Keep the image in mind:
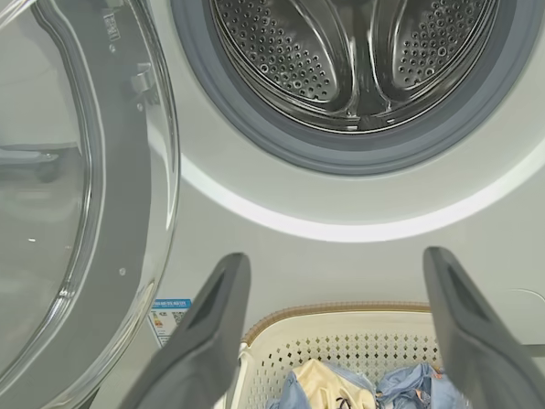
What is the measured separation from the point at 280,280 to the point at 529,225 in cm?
27.2

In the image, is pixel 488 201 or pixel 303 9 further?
pixel 303 9

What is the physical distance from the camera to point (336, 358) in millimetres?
512

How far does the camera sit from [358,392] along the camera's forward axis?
46.6 cm

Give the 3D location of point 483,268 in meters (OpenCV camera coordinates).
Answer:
(0.229, 0.070, 0.463)

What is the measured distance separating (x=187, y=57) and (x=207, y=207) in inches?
5.83

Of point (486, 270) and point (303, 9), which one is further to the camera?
point (303, 9)

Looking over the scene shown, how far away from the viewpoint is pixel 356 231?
0.465 meters

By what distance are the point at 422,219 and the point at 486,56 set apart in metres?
0.167

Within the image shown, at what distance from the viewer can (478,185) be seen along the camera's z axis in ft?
1.396

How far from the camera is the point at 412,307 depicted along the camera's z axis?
0.480m

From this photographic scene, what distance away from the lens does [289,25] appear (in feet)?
2.143

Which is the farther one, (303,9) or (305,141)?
(303,9)

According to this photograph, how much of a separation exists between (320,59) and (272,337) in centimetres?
40.6

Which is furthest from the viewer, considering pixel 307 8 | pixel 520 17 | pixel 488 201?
pixel 307 8

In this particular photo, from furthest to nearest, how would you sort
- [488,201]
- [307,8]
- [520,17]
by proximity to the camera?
[307,8] → [488,201] → [520,17]

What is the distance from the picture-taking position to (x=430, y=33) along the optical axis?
622mm

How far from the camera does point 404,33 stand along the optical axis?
0.633 meters

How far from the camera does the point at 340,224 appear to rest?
18.51 inches

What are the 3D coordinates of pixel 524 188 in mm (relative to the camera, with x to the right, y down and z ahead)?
(244, -16, 409)

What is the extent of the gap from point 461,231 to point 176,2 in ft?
1.116

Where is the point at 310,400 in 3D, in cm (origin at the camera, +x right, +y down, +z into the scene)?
(3.9, 20.1, 45.4)

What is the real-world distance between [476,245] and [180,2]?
363mm
